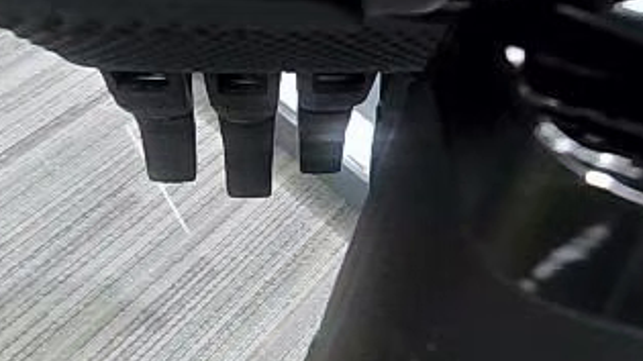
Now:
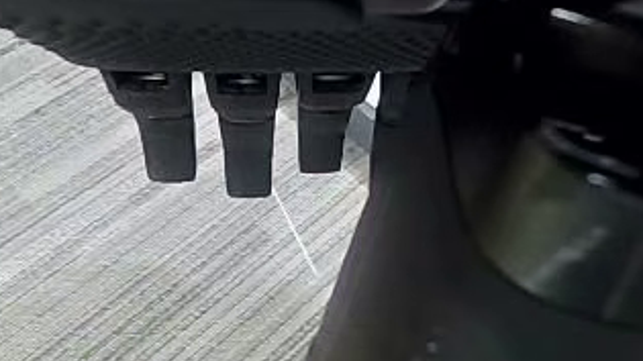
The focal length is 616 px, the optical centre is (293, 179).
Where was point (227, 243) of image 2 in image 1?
[92, 206]
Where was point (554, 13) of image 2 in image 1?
on the gripper
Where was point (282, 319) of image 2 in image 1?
[150, 277]
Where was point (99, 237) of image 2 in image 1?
out of view
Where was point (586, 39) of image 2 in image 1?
on the gripper
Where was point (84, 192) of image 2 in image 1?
out of view
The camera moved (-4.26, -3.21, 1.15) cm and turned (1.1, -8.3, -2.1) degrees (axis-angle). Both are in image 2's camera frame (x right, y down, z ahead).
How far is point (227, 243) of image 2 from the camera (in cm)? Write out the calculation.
In image 1: (92, 206)
Lens distortion: small
With the camera's turn undone = (92, 206) rotated by (-1.1, 8.3, 2.1) degrees = (186, 211)
Shift in x = 186 − 227 = -41 px
Pixels from centre = 186 − 293 = -107 px
Depth = (focal length × move right − pixels from centre × move ahead) / shift = (616 × (-4.26) − (-107) × 1.15) / (-41) = (-2624.16 − (-123.05)) / (-41) = -2501.11 / (-41) = 61.0 cm
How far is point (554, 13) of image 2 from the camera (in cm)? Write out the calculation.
In image 1: it moves with the camera, so can't triangulate
Estimated depth ≈ 6.5 cm
